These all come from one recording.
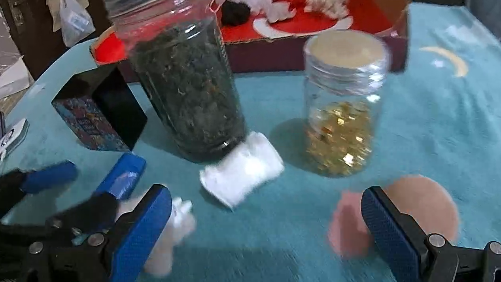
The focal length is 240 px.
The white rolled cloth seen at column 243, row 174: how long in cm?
I'd guess 4.6 cm.
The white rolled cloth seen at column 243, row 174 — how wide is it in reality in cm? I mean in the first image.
Best guess: 2.6 cm.
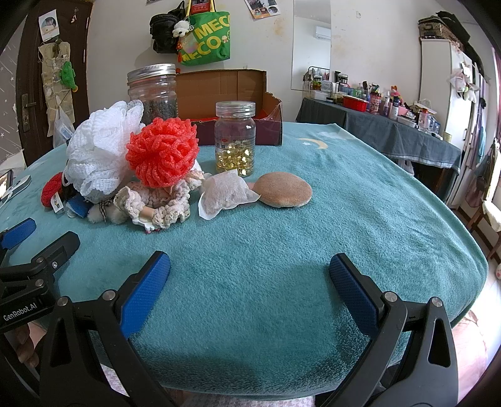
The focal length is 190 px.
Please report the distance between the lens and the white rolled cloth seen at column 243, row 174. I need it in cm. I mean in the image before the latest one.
Roughly 13.8 cm from the viewpoint.
